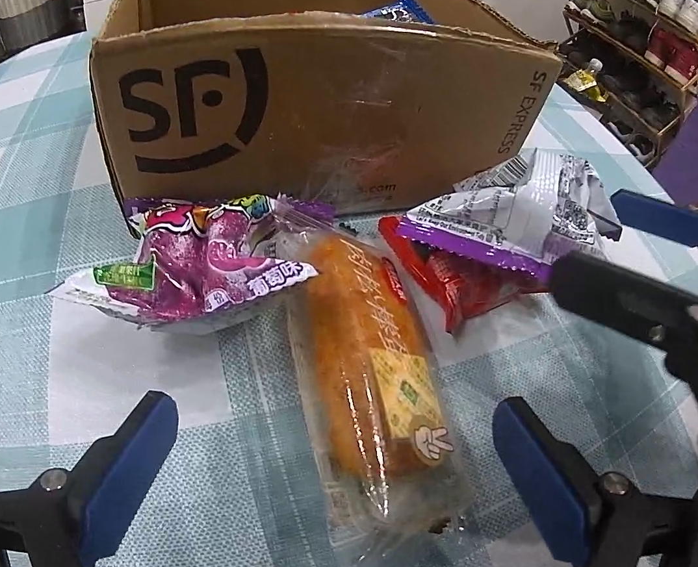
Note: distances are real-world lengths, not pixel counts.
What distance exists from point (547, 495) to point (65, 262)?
27.2 centimetres

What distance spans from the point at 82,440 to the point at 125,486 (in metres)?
0.111

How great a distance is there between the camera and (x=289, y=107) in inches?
6.84

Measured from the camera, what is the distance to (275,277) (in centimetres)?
15.0

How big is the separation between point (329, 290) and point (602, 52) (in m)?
2.957

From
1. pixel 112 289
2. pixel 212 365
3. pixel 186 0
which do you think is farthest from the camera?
pixel 186 0

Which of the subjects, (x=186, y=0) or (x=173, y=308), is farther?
(x=186, y=0)

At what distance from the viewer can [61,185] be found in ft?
0.817

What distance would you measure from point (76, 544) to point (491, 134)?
0.267 metres

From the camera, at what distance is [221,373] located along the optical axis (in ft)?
0.602

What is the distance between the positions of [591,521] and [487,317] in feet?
0.564

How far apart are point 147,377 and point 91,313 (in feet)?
0.192

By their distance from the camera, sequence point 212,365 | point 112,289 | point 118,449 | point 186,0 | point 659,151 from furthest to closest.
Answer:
point 659,151
point 186,0
point 212,365
point 112,289
point 118,449

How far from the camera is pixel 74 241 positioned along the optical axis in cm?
22.1

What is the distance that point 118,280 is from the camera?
14.0cm

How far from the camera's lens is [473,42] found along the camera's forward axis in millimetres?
171

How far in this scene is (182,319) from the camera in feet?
0.488

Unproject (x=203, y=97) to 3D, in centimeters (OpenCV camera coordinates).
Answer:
(-6.3, -8.2, 15.4)

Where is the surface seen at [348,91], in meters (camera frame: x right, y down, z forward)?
(0.000, -0.091, 0.176)

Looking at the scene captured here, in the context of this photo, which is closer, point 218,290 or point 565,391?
point 218,290

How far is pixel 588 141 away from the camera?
0.424m

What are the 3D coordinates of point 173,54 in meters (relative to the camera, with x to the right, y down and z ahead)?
(-0.070, -0.094, 0.133)

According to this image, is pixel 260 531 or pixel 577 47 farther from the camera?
pixel 577 47
